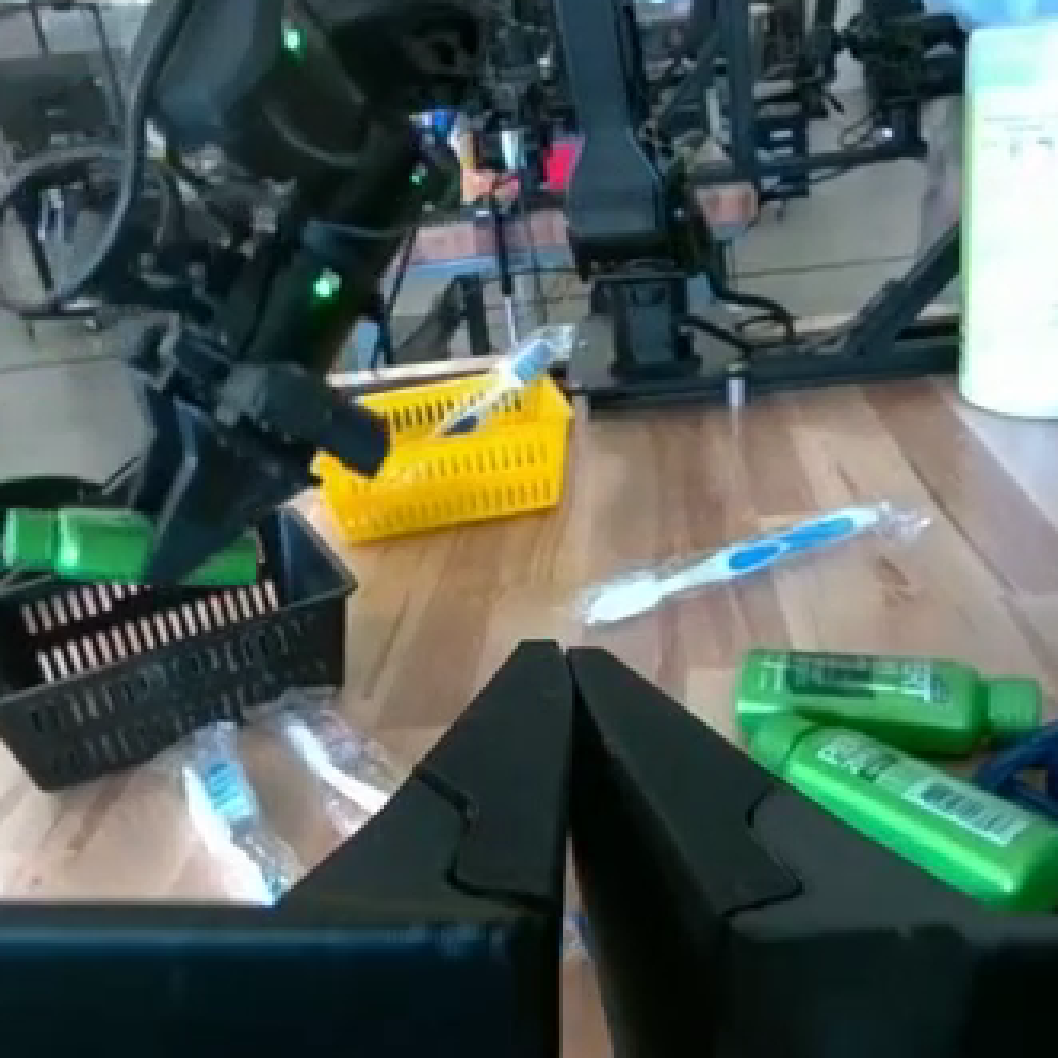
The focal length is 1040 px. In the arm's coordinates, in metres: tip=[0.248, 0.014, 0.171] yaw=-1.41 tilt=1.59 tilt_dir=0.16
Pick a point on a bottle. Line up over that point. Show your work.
Bottle: pixel (116, 541)
Where the gripper would land: below the picture
Offset right in the picture ≈ -0.159 m
Offset up in the picture ≈ 0.285 m
Picture right, in the arm's axes = (cos(yaw), sin(yaw)) = (cos(-1.41), sin(-1.41)) = (0.160, -0.987)
Picture up, in the arm's axes = (-sin(yaw), cos(yaw)) = (0.987, 0.160)
Move = offset right · picture right + offset up · picture up = -0.159 · (0.160, -0.987) + 0.285 · (0.987, 0.160) = (0.256, 0.203) m
New position = tip + move = (0.248, 0.014) + (0.256, 0.203) = (0.504, 0.217) m
Length of the move = √(0.256² + 0.203²) = 0.327 m
Lined up before moving (within 0.02 m)? 0.327 ≥ 0.02, so no
